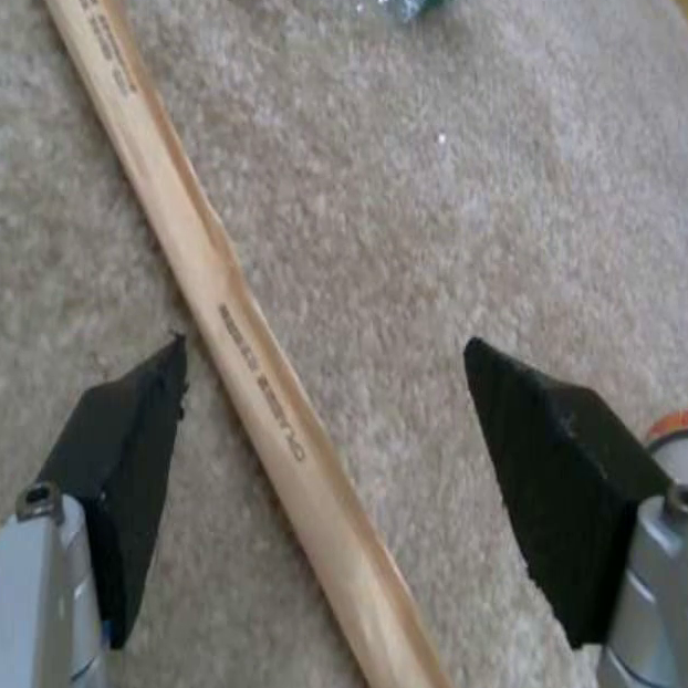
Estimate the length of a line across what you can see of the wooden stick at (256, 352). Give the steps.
Physical span ≈ 1.8 cm
Opposite edges: (217, 372), (278, 342)
Apparent span = √((278 - 217)² + (372 - 342)²) = 68 px
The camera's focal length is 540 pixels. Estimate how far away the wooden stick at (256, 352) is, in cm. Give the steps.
Depth = focal length × physical span / apparent span = 540 × 1.8 / 68 = 14.3 cm
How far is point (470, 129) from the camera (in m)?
0.268
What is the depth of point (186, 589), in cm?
13.0
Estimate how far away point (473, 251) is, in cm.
23.7
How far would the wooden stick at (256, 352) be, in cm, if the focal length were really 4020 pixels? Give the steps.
Depth = focal length × physical span / apparent span = 4020 × 1.8 / 68 = 106.4 cm
